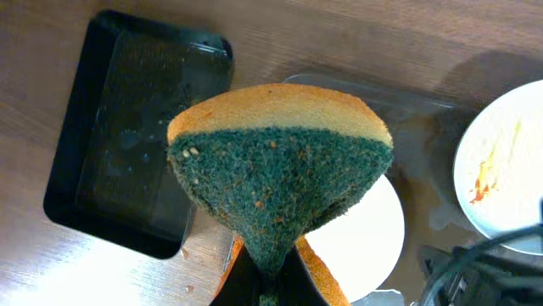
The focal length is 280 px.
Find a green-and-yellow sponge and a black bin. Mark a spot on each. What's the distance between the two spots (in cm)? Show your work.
Green-and-yellow sponge: at (279, 161), depth ≈ 6.6 cm
Black bin: at (127, 136), depth ≈ 36.8 cm
Gap across the image ≈ 19.8 cm
Depth gap = 36.8 − 6.6 = 30.2 cm
Total distance = √(gap across the image² + depth gap²) = √(19.8² + 30.2²) = 36.1 cm
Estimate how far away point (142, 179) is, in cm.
36.6
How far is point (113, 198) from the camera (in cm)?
37.0
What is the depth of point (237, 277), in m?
0.066
